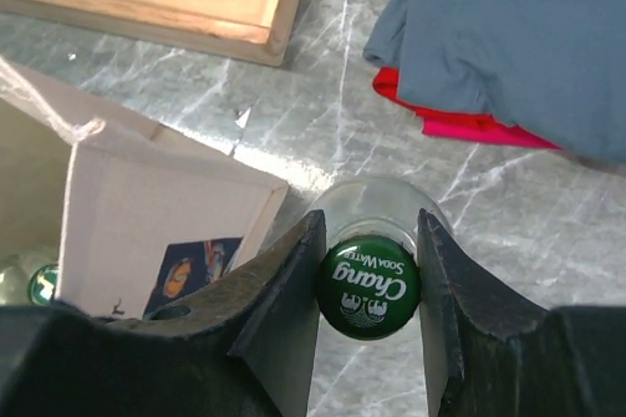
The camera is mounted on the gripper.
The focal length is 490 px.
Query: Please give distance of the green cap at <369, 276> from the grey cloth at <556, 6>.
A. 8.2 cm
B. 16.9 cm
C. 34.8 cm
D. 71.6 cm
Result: C
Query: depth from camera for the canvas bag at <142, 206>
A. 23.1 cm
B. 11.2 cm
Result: A
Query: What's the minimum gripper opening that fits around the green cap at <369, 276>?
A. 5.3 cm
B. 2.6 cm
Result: B
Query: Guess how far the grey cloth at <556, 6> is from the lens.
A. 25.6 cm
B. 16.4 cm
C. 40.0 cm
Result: C
